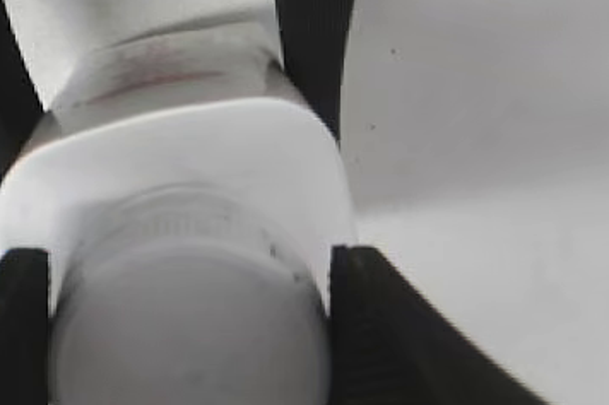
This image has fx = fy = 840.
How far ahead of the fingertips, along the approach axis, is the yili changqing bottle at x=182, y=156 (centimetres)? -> 1.6
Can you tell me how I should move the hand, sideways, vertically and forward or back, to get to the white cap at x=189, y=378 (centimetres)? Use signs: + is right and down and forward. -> (-0.1, +0.1, -1.3)
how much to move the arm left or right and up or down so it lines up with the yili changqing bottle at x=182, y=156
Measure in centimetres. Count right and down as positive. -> (-0.1, -1.7)
